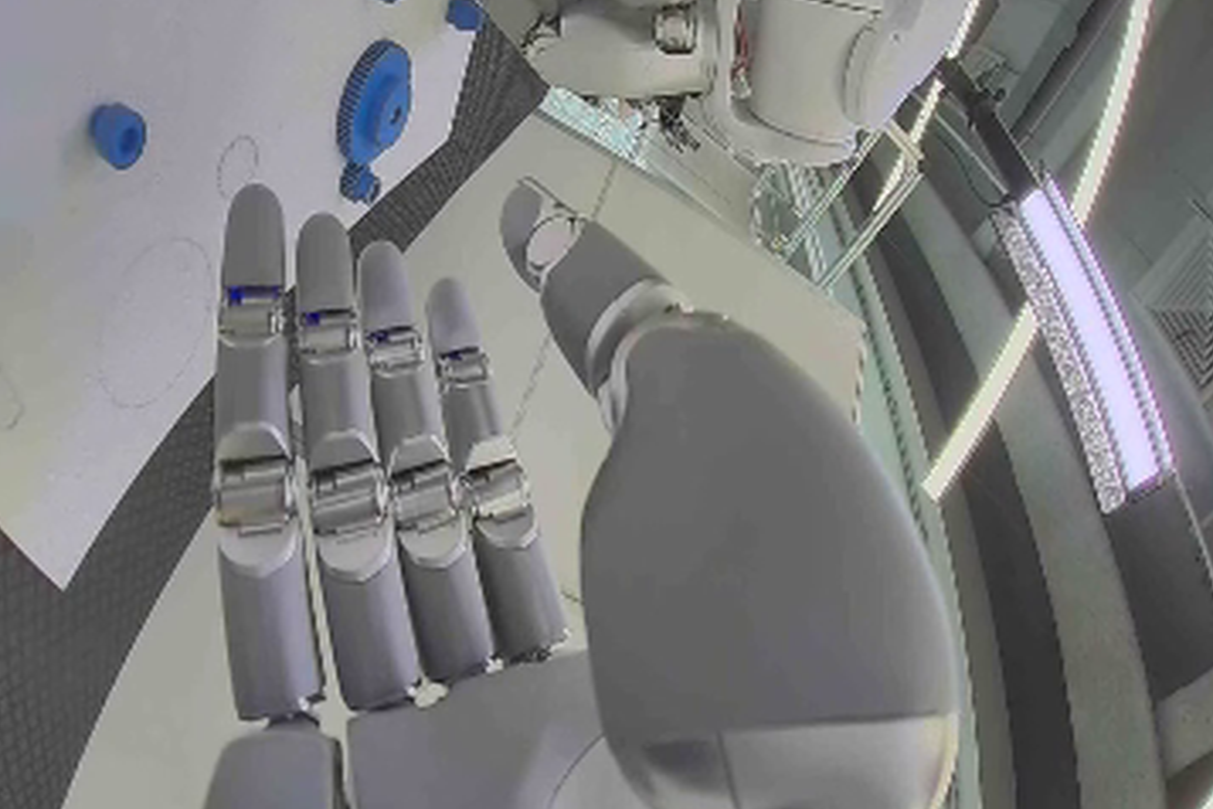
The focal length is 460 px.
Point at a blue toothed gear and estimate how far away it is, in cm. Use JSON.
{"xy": [375, 113], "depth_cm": 23.3}
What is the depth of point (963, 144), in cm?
200.6
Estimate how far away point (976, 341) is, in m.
1.89
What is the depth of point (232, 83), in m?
0.14
